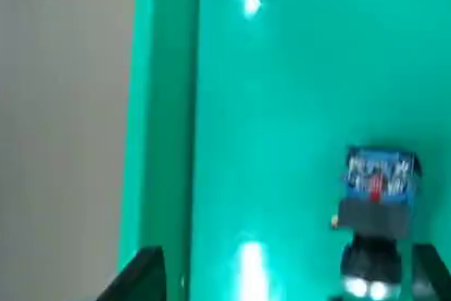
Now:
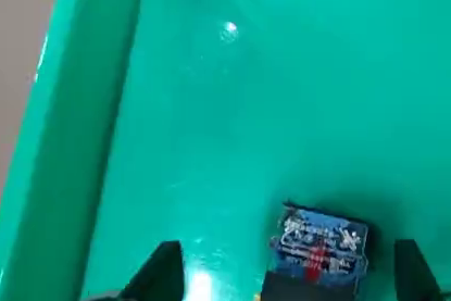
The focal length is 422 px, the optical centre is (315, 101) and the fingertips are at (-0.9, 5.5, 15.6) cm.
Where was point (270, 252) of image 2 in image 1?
[340, 185]
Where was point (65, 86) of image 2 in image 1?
[155, 72]
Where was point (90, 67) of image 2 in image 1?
[170, 56]
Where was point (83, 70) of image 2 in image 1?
[165, 59]
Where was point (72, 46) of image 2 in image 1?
[154, 41]
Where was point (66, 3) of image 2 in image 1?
[144, 9]
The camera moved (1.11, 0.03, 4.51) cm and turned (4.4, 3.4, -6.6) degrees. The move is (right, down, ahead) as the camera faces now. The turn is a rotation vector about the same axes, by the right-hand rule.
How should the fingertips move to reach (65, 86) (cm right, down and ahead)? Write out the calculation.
In image 1: (155, 72)
Lens distortion: small
With the camera's turn undone = (155, 72) rotated by (-4.4, -3.4, 6.6) degrees = (129, 84)
Disparity in x = 129 − 65 = 64 px
Pixels from centre = 129 − 315 = -186 px
Depth = (focal length × move right − pixels from centre × move ahead) / disparity = (422 × 1.11 − (-186) × 4.51) / 64 = (468.42 − (-838.86)) / 64 = 1307.28 / 64 = 20.4 cm
Right of the camera = (x − centre x) × depth / focal length = (65 − 315) × 20.4 / 422 = -12.1 cm
Down from the camera = (y − centre y) × depth / focal length = (86 − 101) × 20.4 / 422 = -0.7 cm
Offset = (right, down, depth) − fingertips = (-12.1, -0.7, 20.4) − (-0.9, 5.5, 15.6) = (-11.2, -6.2, 4.8) cm
Is that point where the fingertips would close? no
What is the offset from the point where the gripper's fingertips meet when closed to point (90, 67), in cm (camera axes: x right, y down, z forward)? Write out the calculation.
In image 1: (170, 56)
Lens distortion: small
With the camera's turn undone = (170, 56) rotated by (-4.4, -3.4, 6.6) degrees = (147, 70)
Disparity in x = 147 − 90 = 57 px
Pixels from centre = 147 − 315 = -168 px
Depth = (focal length × move right − pixels from centre × move ahead) / disparity = (422 × 1.11 − (-168) × 4.51) / 57 = (468.42 − (-757.68)) / 57 = 1226.1 / 57 = 21.5 cm
Right of the camera = (x − centre x) × depth / focal length = (90 − 315) × 21.5 / 422 = -11.5 cm
Down from the camera = (y − centre y) × depth / focal length = (67 − 101) × 21.5 / 422 = -1.7 cm
Offset = (right, down, depth) − fingertips = (-11.5, -1.7, 21.5) − (-0.9, 5.5, 15.6) = (-10.6, -7.2, 5.9) cm
Is that point where the fingertips would close? no
